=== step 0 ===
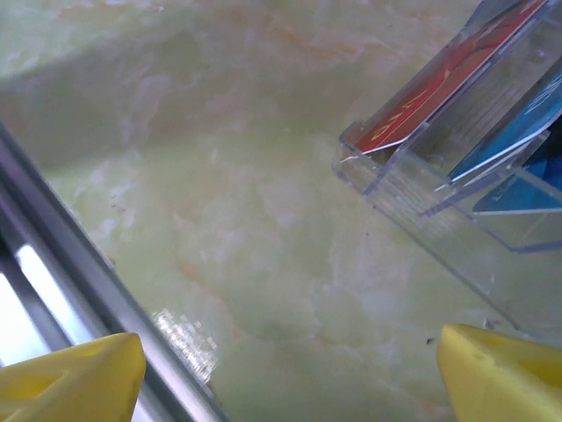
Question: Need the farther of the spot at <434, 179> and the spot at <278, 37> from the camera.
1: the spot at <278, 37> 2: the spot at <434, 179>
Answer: 1

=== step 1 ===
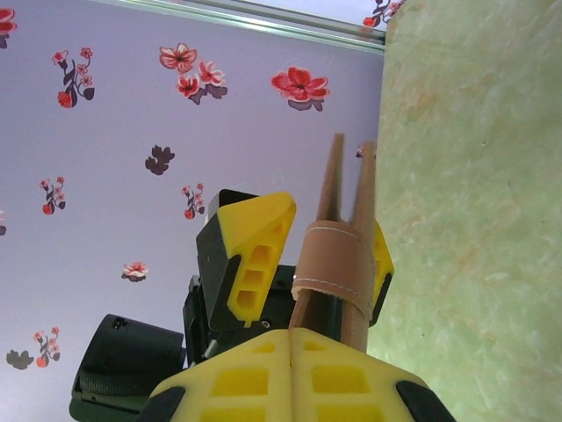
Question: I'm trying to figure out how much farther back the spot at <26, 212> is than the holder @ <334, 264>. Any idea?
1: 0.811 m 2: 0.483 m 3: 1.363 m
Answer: 2

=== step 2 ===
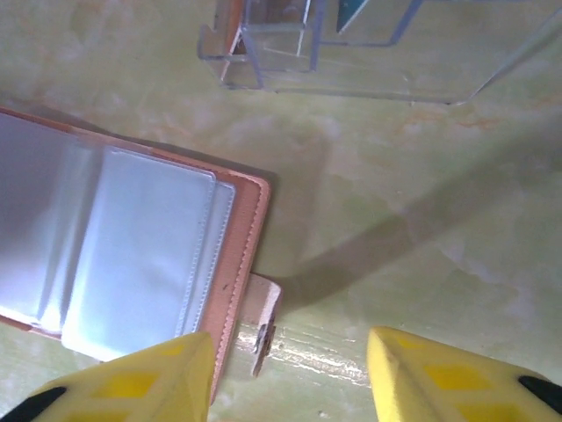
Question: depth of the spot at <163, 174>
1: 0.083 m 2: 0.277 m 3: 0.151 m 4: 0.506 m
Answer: 3

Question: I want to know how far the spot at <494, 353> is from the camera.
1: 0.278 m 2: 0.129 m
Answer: 2

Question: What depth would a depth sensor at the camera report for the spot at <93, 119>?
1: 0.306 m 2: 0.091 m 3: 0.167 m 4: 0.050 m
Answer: 3

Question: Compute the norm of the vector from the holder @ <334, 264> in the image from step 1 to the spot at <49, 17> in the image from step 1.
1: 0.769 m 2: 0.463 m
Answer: 1

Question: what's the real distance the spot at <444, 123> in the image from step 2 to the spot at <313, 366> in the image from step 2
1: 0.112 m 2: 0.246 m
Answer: 1

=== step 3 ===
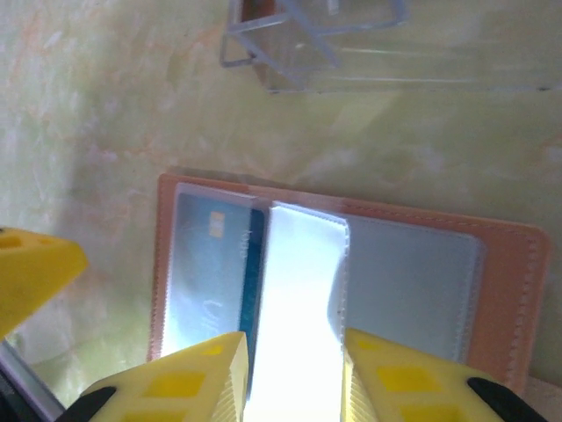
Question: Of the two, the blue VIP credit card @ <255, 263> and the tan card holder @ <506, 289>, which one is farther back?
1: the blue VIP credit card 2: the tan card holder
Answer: 1

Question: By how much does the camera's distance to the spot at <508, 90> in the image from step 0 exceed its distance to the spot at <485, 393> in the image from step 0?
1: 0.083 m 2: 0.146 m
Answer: 1

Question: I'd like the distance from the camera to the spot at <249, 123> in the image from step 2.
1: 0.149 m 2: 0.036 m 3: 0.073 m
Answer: 1

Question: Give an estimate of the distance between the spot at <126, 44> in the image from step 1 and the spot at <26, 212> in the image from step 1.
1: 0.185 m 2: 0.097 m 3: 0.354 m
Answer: 3

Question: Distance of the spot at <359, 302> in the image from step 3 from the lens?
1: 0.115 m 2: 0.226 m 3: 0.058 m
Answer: 1

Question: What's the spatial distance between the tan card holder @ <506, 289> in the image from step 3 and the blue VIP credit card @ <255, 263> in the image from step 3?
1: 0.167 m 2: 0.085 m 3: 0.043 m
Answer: 2

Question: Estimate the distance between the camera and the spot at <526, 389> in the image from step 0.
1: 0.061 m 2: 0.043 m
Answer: 1

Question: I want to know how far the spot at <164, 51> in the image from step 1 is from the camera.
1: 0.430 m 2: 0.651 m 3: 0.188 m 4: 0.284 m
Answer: 2

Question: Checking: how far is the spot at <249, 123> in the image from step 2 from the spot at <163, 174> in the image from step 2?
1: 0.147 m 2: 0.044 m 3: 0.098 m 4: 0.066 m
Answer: 2

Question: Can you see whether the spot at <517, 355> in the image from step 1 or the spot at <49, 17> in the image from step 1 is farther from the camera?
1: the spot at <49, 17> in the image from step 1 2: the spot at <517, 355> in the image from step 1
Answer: 1

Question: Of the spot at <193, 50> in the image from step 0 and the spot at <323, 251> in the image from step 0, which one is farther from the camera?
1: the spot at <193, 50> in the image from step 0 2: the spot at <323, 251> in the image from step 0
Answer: 1

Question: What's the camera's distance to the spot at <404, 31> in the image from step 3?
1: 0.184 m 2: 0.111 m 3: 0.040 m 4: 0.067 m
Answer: 2

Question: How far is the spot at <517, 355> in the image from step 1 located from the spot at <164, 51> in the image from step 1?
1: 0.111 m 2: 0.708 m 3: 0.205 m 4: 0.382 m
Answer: 2

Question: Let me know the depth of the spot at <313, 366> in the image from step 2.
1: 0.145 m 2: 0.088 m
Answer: 1

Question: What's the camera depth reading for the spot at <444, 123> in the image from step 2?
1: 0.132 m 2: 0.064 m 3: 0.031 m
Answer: 1

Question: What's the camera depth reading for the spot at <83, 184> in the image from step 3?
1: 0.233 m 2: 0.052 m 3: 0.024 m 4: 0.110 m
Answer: 1

